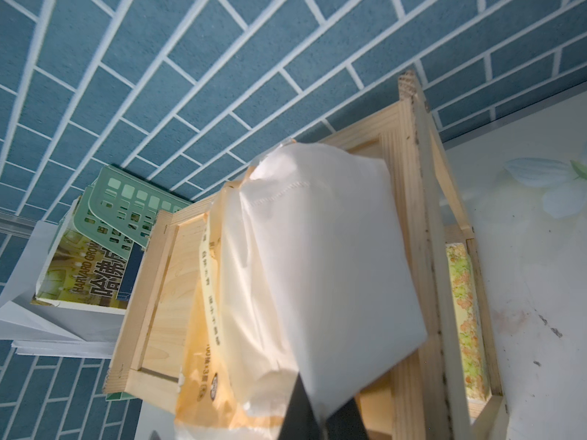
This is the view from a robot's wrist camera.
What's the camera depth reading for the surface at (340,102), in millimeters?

312 mm

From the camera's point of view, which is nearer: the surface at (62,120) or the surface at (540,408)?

the surface at (540,408)

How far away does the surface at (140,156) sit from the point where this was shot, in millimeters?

423 mm

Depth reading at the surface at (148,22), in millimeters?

253 mm

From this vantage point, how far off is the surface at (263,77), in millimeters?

291 mm

